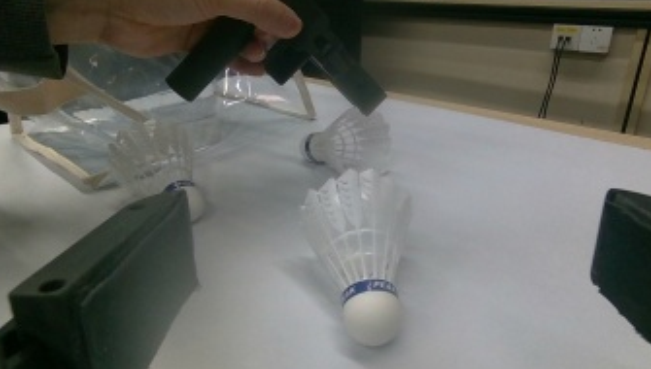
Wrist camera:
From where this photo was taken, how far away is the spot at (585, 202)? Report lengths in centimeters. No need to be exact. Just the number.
29

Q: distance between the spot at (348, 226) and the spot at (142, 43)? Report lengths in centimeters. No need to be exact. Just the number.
17

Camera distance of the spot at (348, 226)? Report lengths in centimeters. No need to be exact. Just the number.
20

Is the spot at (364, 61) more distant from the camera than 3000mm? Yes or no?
No

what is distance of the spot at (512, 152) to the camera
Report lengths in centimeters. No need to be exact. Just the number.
37

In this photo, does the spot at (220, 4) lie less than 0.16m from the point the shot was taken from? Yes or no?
No

